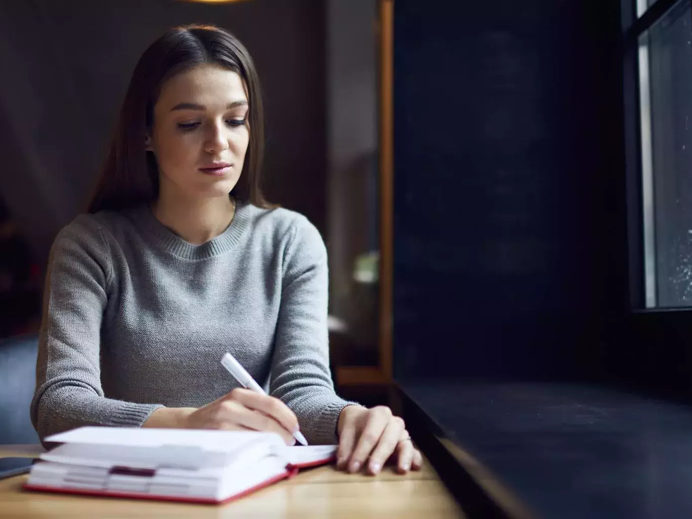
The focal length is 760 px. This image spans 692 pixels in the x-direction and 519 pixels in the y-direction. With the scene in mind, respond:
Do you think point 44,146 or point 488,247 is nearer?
point 488,247

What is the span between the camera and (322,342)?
1.38 metres

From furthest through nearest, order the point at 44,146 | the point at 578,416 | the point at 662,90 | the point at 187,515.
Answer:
the point at 44,146 > the point at 662,90 > the point at 578,416 > the point at 187,515

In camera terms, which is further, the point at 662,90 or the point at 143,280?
the point at 662,90

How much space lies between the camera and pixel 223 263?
1.47 metres

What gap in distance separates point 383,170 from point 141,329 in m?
1.03

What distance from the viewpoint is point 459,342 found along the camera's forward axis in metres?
2.19

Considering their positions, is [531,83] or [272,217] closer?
[272,217]

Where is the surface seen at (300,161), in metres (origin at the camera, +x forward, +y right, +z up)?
(2.48, -0.15, 0.32)

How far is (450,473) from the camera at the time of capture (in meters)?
1.13

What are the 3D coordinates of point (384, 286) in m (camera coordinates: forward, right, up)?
(2.21, 0.11, -0.08)

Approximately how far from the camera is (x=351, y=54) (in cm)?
236

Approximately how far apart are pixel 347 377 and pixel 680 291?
0.92 metres

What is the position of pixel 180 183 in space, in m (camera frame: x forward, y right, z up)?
(1.40, -0.31, 0.14)

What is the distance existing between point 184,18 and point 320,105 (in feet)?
1.90

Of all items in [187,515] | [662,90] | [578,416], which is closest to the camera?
[187,515]

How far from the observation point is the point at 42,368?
3.93 ft

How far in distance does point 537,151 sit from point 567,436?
1.22 meters

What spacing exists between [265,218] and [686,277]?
1.00m

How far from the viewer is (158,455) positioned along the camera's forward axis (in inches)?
29.6

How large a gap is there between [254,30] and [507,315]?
4.13ft

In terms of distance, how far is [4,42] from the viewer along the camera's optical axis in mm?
2654

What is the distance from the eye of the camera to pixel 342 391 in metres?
2.24
